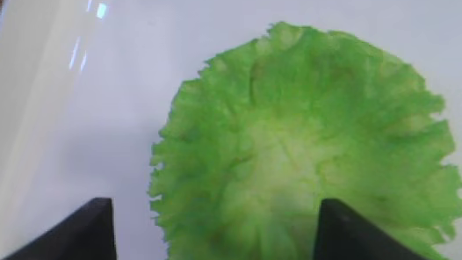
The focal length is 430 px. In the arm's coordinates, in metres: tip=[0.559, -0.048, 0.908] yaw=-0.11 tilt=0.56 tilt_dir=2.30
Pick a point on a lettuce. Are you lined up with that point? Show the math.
Lettuce: pixel (302, 164)
Going straight down, the gripper lands at: (268, 204)
Error right in the picture ~ 0.013 m
Error up in the picture ~ 0.016 m
Picture right, in the arm's axes = (cos(yaw), sin(yaw)) = (cos(-0.11), sin(-0.11)) = (0.994, -0.110)
Picture up, in the arm's axes = (-sin(yaw), cos(yaw)) = (0.110, 0.994)
Move = error right * picture right + error up * picture up = 0.013 * (0.994, -0.110) + 0.016 * (0.110, 0.994) = (0.015, 0.014) m
New position = tip + move = (0.559, -0.048) + (0.015, 0.014) = (0.574, -0.034) m
Length of the move = sqrt(0.015**2 + 0.014**2) = 0.021 m
Lined up (within 0.02 m)? 0.021 >= 0.02, so no
